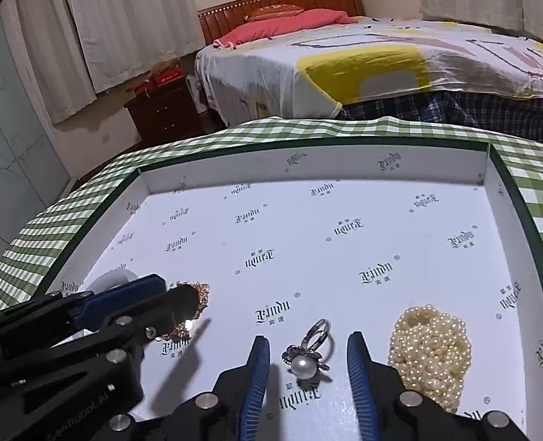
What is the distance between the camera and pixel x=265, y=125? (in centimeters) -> About 39.3 centimeters
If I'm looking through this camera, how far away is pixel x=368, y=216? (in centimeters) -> About 18.7 centimeters
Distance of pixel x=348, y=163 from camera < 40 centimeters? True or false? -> True
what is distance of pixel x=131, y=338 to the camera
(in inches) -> About 3.6 inches
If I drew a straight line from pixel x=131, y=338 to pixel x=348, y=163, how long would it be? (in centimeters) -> About 18.8 centimeters
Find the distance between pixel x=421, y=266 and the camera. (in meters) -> About 0.145 meters
